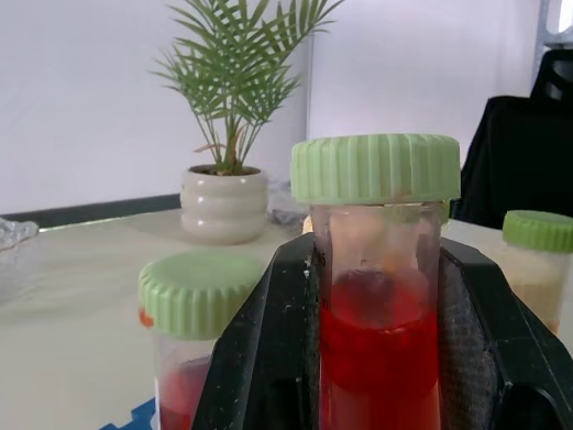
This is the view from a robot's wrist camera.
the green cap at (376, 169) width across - 1 centimetre
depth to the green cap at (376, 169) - 7 centimetres
